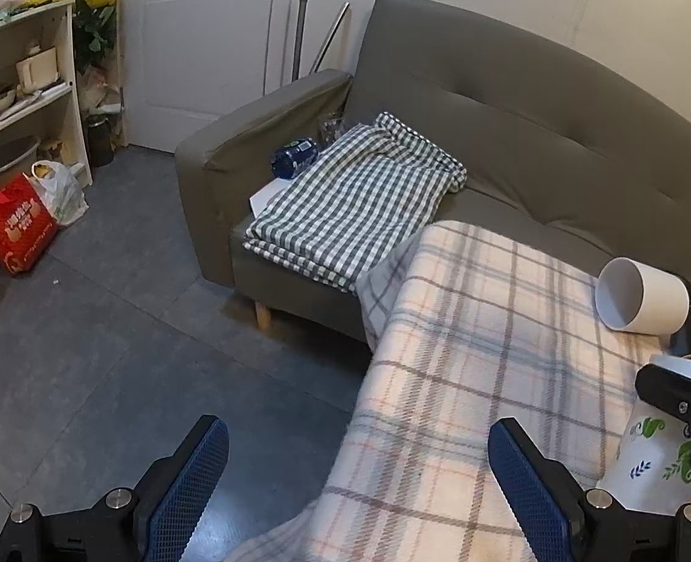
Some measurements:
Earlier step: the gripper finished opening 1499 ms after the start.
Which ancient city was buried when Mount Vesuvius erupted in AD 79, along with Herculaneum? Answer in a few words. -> The Roman city of Pompeii
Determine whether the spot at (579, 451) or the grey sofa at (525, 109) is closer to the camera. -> The spot at (579, 451).
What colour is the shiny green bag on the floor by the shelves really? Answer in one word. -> Red
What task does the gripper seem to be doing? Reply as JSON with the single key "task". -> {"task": "handling the white cups on the plaid blanket"}
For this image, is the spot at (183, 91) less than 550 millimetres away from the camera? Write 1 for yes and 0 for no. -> 0
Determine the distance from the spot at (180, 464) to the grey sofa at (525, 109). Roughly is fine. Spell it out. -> Nine hundred seventy-three millimetres.
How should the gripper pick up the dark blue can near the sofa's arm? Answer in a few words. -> Gently by its sides, without crushing it
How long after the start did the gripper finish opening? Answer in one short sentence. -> It finished opening 1499 ms after the start.
